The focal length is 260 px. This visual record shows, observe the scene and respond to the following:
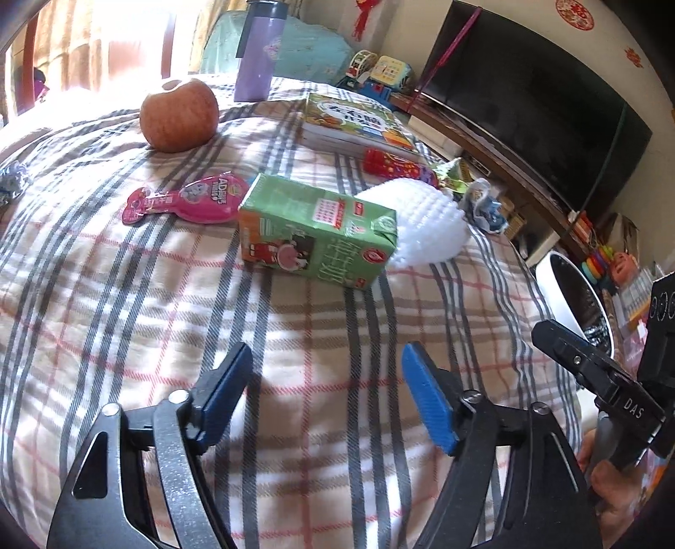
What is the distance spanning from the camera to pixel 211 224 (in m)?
0.173

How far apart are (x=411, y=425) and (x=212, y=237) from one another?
0.173 metres

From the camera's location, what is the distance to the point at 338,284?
166 mm

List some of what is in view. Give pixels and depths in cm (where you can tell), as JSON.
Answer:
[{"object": "apple", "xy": [179, 113], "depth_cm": 19.2}, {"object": "pink pouch", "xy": [190, 200], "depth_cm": 16.1}, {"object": "green drink carton", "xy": [317, 232], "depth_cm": 13.1}, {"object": "purple bottle", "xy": [255, 55]}, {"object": "TV", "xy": [527, 97]}]

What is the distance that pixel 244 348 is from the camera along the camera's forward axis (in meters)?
0.110

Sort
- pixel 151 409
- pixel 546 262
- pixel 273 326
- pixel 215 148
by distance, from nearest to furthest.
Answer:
1. pixel 151 409
2. pixel 273 326
3. pixel 215 148
4. pixel 546 262

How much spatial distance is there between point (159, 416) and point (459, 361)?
17.8 cm

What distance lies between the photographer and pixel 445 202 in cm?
15.9

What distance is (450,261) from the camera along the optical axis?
21.8 centimetres

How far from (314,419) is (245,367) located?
43 mm

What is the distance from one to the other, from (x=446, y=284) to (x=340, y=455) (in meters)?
0.152

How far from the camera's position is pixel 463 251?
9.25 inches

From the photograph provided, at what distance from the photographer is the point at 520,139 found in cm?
86.3

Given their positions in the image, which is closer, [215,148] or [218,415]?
[218,415]

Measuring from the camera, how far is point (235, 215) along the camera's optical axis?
0.566ft

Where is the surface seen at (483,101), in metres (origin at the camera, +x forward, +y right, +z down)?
(0.918, 0.814, -0.904)

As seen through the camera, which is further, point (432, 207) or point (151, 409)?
point (432, 207)

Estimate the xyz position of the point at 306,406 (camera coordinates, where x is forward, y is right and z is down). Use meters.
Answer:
(0.118, -0.009, 0.063)
